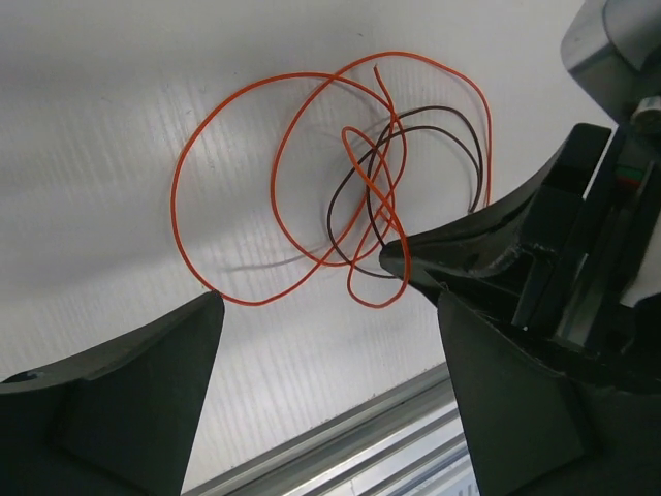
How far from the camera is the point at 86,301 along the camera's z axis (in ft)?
0.60

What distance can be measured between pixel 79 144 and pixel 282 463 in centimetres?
21.8

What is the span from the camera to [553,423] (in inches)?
2.83

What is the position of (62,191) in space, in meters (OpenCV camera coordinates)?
(-0.114, -0.027, 0.169)

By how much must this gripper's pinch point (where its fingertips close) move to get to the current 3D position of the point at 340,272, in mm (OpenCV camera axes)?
(6, -6, 93)

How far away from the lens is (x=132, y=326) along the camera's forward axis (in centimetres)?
19.7

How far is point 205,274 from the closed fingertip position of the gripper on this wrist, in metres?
0.09

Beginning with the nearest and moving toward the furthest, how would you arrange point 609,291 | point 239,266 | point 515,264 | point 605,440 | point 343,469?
point 605,440, point 609,291, point 515,264, point 239,266, point 343,469

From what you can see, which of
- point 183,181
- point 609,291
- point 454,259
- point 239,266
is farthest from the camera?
point 239,266

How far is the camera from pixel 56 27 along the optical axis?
0.15 m

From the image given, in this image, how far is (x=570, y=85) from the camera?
29.0 centimetres

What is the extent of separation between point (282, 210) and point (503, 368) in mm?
149

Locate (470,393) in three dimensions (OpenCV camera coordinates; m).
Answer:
(0.040, 0.040, 0.116)

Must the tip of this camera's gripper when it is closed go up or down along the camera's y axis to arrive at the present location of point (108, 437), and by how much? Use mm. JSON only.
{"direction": "down", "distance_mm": 17}

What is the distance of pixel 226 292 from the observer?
214mm

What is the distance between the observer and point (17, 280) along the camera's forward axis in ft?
0.56

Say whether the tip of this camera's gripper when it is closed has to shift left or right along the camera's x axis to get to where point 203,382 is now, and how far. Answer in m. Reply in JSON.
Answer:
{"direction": "left", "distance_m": 0.040}

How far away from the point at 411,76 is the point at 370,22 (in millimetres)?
38

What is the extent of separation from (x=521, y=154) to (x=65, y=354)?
11.83 inches

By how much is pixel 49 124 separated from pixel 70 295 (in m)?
0.07

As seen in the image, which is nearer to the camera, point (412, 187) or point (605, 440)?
point (605, 440)

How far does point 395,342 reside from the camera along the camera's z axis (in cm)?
27.8

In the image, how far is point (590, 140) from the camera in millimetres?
120

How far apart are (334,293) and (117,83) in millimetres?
153

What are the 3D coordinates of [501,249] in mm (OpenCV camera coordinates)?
(58, -2, 138)

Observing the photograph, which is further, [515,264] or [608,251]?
[515,264]

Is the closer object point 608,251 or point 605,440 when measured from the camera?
point 605,440
